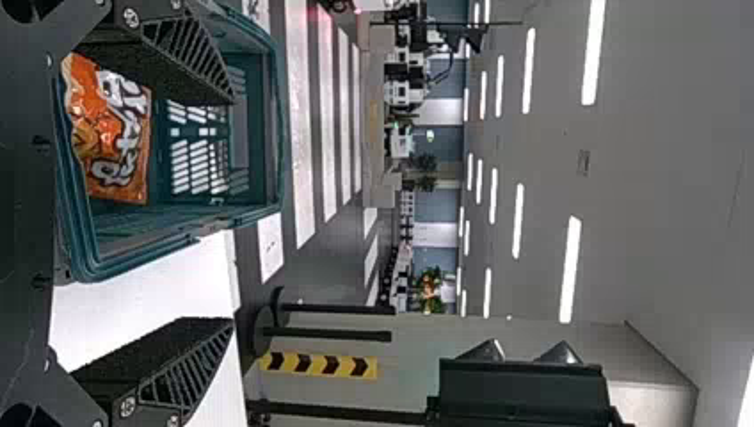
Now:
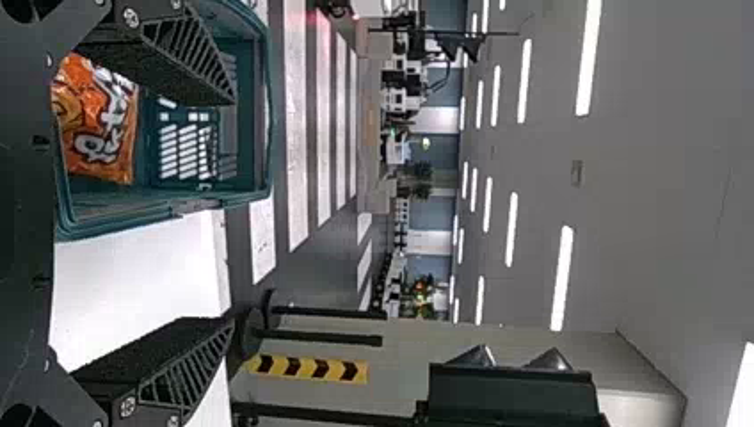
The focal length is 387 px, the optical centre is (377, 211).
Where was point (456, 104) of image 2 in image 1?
[459, 95]
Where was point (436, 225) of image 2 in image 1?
[442, 217]
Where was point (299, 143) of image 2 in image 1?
[304, 141]
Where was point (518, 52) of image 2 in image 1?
[522, 41]
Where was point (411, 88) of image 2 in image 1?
[414, 80]
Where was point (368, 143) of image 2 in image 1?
[373, 137]
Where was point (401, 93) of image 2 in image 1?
[404, 86]
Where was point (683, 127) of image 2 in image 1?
[693, 115]
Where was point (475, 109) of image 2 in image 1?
[479, 100]
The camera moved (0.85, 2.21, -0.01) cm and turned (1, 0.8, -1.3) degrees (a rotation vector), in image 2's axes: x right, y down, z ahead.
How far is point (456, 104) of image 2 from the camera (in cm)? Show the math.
Same point in image 1: (459, 95)
Lens distortion: small
Corrected for the turn = (459, 95) rotated by (-1, -0.8, 1.3) degrees = (455, 104)
Shift in x = 455 - 456 = -1 px, too small to triangulate
Depth ≈ 1175.5 cm
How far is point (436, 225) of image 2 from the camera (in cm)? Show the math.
Same point in image 1: (442, 217)
Lens distortion: small
Corrected for the turn = (442, 217) rotated by (-1, -0.8, 1.3) degrees = (436, 225)
Shift in x = 436 - 436 = 0 px, too small to triangulate
Depth ≈ 1204.7 cm
